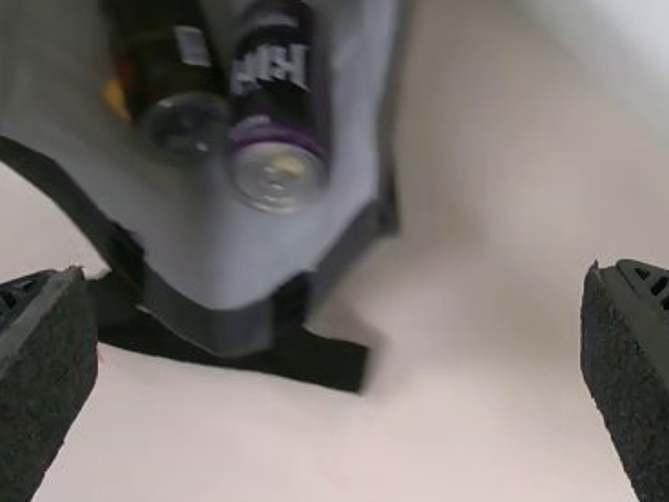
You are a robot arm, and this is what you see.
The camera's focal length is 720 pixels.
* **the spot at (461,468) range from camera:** 364 mm
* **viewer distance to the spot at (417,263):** 425 mm
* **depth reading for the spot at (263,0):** 468 mm
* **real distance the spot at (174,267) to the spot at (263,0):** 194 mm
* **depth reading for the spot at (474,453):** 367 mm
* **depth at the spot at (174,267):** 390 mm
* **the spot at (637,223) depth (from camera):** 430 mm
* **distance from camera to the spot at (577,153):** 460 mm
